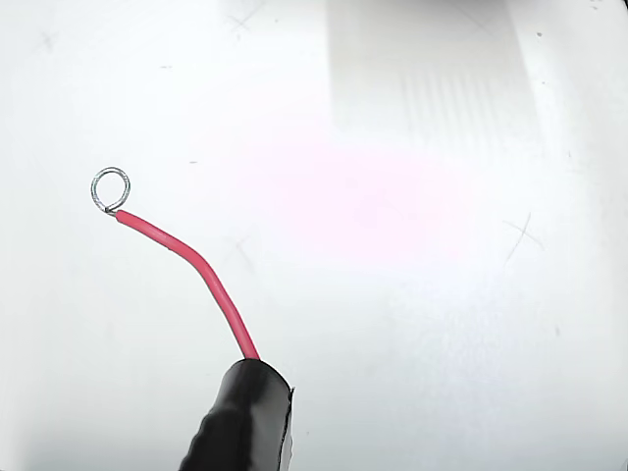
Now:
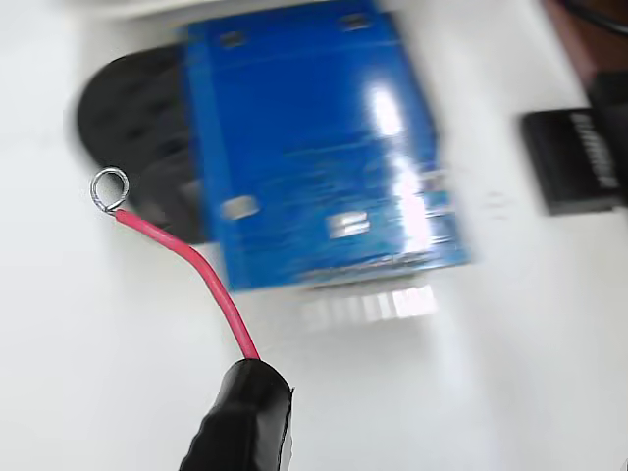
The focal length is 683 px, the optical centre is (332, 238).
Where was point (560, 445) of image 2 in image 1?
out of view
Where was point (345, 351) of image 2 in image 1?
[484, 77]
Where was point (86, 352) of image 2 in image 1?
[225, 52]
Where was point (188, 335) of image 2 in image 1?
[335, 45]
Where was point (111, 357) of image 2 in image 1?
[252, 56]
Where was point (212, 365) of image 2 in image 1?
[356, 70]
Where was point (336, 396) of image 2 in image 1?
[474, 110]
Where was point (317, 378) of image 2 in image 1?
[457, 93]
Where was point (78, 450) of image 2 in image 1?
[196, 133]
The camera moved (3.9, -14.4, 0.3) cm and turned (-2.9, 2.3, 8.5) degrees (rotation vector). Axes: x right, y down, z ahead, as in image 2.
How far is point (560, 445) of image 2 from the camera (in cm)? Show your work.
Same point in image 1: out of view, so can't triangulate
Depth ≈ 26.7 cm
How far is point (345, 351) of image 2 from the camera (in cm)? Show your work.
Same point in image 1: (484, 77)
Lens distortion: too large to triangulate
Depth ≈ 28.7 cm
